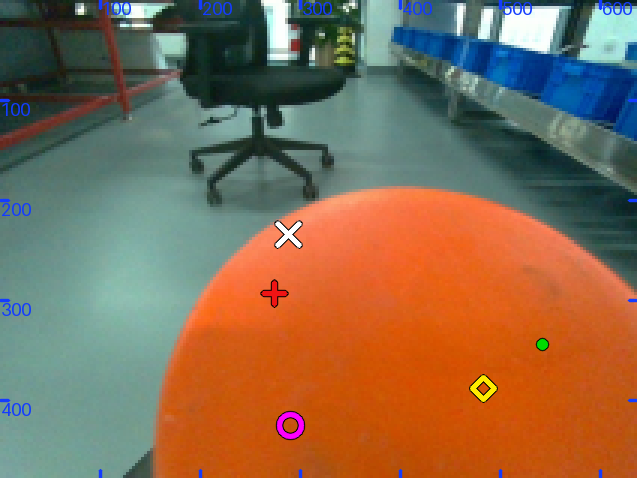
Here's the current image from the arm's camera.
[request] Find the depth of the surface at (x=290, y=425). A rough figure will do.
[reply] about 7 centimeters
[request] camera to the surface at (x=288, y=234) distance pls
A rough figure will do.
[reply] about 9 centimeters
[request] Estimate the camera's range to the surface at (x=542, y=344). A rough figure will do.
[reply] about 7 centimeters
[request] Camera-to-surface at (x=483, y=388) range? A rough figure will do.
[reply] about 7 centimeters
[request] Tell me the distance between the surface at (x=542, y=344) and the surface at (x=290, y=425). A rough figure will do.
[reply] about 5 centimeters
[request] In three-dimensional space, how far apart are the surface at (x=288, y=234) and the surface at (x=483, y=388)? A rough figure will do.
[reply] about 5 centimeters
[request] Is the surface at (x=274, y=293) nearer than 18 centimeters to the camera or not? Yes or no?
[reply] yes
